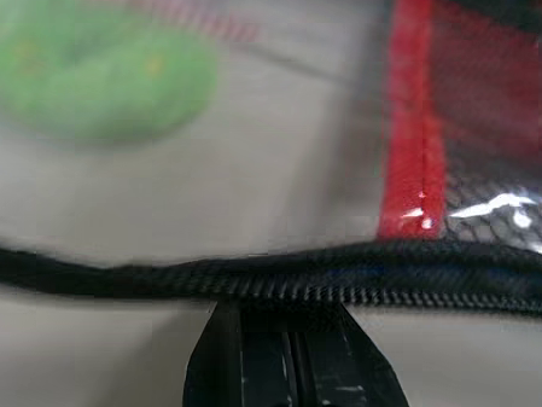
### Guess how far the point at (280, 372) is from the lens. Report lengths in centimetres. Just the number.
6

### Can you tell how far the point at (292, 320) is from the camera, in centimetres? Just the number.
7

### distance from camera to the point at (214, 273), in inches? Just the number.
3

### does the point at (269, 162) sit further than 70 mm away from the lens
yes

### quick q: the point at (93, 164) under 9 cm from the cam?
no

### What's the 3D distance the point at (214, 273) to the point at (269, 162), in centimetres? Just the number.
9

